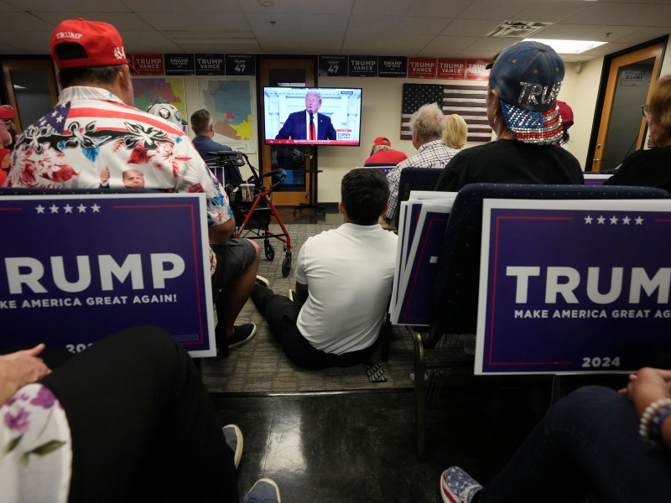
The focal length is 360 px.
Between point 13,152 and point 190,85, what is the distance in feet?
18.1

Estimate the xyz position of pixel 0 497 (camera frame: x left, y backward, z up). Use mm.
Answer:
(350, -378, -257)

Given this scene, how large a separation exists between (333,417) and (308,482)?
0.87 ft

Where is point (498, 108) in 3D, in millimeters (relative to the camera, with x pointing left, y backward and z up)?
(-540, -1211, 473)

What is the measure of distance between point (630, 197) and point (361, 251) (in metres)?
0.83

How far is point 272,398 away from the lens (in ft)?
4.54

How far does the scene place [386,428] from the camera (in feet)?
4.08

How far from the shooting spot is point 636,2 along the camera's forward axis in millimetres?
3628

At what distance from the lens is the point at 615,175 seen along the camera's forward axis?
140cm

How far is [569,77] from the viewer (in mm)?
6226

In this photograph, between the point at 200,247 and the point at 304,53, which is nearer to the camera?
the point at 200,247

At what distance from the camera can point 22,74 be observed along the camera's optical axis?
5720 mm

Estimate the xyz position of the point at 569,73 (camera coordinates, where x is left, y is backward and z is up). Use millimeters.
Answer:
(-3976, -6214, 3022)

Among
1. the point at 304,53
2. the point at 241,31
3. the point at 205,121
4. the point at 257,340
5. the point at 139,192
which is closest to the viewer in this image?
the point at 139,192

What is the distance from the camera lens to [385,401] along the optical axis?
138 cm

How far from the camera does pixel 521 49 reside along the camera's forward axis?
3.77 ft

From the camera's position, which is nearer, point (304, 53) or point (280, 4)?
point (280, 4)

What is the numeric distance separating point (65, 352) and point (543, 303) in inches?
45.2

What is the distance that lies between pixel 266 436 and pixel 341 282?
59 cm

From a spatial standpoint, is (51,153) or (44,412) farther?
(51,153)

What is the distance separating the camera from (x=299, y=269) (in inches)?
61.4

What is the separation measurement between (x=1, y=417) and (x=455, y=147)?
115 inches

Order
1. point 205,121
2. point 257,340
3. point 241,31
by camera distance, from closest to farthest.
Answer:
1. point 257,340
2. point 205,121
3. point 241,31
